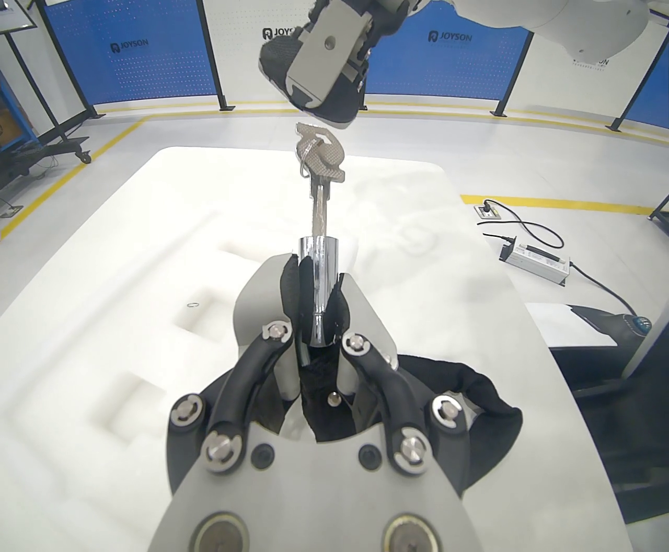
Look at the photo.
Question: closest to cam between the point at (419, 243) and the lock at (320, 251)?
Answer: The lock at (320, 251)

Question: Depth reading at the point at (303, 15)? Write numbers in words.
Answer: Two thousand twenty-eight millimetres

Question: Tell me the distance from the viewpoint to the point at (420, 156). Write numbers in words.
Answer: One thousand nine hundred forty-three millimetres

Question: Please report the distance between the lens and the point at (410, 232). Write numbers in words.
Answer: Three hundred seventy-one millimetres

Question: Which one is closer up, the point at (496, 433) or the point at (577, 231)?
Answer: The point at (496, 433)

Question: How much is the distance from the point at (577, 231) to the lock at (320, 251)? Write numbers in words.
Answer: One thousand nine hundred sixty-eight millimetres

